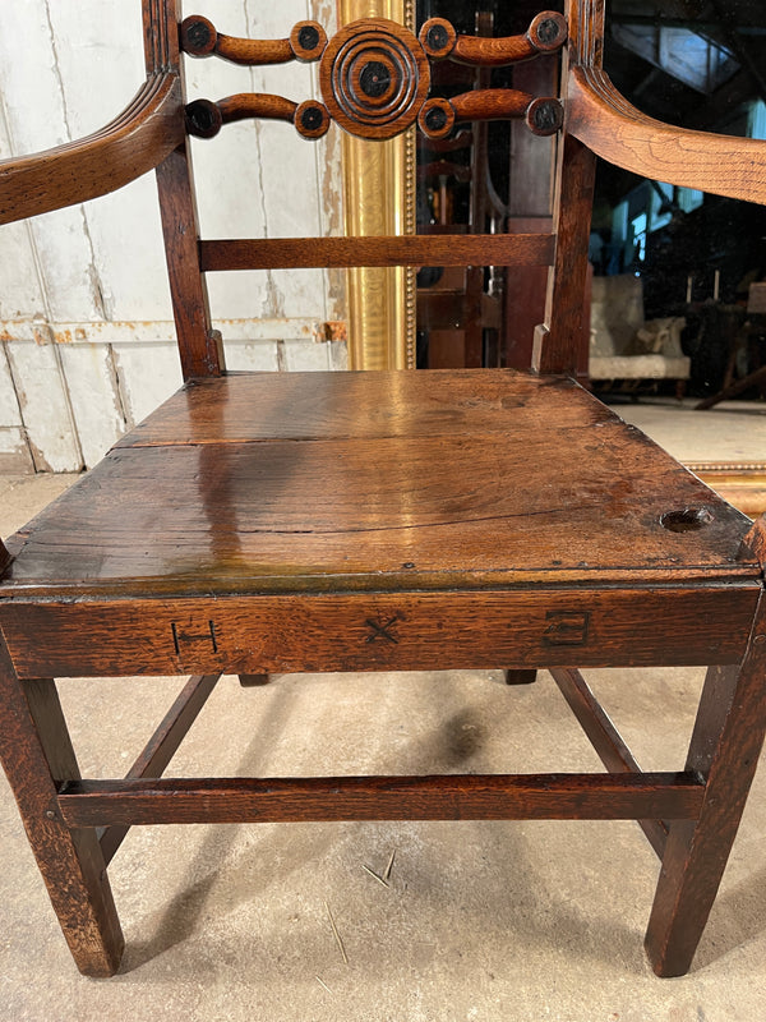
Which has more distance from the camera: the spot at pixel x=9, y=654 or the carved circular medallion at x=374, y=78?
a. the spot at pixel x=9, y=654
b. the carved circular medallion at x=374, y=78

b.

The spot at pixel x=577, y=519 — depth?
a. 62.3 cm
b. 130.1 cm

a.

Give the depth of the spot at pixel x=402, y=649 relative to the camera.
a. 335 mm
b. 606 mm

b.

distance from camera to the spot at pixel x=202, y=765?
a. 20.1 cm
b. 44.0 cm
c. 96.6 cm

c.

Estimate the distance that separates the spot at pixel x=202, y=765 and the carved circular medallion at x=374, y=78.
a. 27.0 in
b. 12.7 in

a.

